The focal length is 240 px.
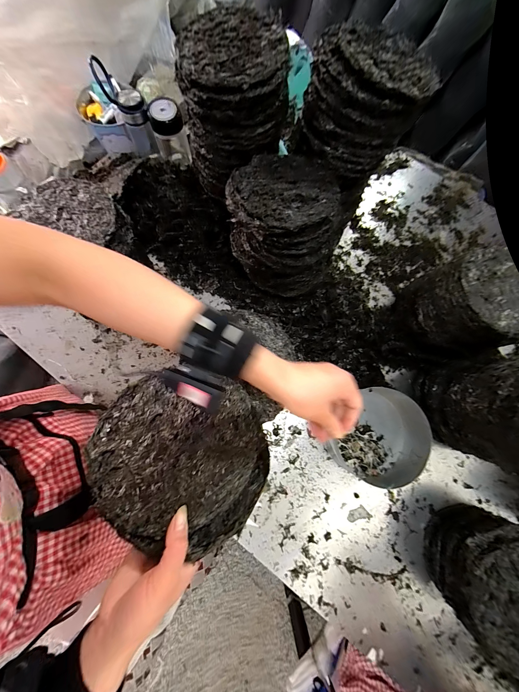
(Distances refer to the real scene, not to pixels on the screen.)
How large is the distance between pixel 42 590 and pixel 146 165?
0.811m

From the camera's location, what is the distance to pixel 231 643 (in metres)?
1.029

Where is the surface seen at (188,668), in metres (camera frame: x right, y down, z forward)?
(-0.299, 1.361, 1.006)

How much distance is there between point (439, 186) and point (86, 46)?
1.040 metres

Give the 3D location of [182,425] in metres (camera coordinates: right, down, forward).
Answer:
(-0.099, 0.102, 0.307)

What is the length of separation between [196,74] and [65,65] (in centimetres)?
47.8

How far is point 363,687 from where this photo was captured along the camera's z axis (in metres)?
0.497

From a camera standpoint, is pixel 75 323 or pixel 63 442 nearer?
pixel 63 442

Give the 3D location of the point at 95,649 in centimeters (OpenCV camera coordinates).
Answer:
(-14.3, 26.4, 20.8)

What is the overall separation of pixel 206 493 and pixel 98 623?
0.137m

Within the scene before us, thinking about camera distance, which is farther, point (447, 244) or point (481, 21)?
point (481, 21)

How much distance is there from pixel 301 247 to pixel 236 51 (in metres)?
0.349

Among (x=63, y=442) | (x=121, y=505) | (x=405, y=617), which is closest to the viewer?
(x=121, y=505)

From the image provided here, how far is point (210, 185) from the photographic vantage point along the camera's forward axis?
583mm

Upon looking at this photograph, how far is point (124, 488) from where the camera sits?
262mm

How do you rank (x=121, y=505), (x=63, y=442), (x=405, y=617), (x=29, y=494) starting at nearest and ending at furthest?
1. (x=121, y=505)
2. (x=29, y=494)
3. (x=63, y=442)
4. (x=405, y=617)

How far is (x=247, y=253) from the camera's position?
1.782 feet

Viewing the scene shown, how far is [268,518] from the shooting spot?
20.82 inches

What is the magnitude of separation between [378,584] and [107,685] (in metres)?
0.536

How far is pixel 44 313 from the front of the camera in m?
0.605

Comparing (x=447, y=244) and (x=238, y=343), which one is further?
(x=447, y=244)

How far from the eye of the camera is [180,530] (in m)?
0.236

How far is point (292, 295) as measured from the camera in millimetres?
619
